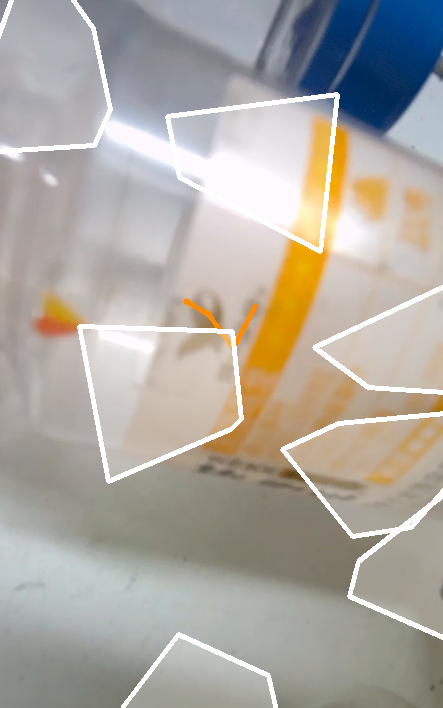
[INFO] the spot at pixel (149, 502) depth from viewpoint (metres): 0.083
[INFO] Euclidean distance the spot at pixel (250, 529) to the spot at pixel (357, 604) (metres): 0.033
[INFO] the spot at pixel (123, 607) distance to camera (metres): 0.075
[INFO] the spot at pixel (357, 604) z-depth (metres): 0.088
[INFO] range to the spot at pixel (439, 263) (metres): 0.049
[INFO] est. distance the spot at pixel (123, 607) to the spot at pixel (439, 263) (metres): 0.081
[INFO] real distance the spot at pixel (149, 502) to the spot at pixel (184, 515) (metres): 0.008
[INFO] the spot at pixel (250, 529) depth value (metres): 0.087
